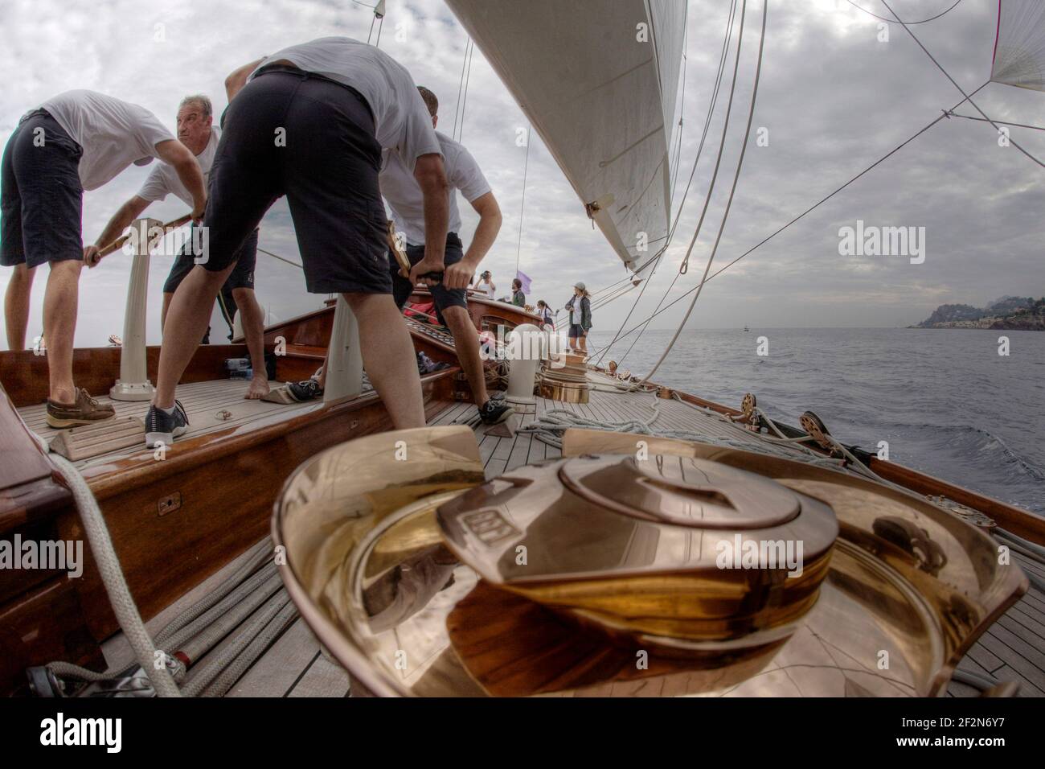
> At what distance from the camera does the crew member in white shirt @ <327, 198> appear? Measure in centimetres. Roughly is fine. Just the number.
151
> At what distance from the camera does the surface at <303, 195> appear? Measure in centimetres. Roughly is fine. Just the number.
152
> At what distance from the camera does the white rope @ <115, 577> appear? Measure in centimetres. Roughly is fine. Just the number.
86
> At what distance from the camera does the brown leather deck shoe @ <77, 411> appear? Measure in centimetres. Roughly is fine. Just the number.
190
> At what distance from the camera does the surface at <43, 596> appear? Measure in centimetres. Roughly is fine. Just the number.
94
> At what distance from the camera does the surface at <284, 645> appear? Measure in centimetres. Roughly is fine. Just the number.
115
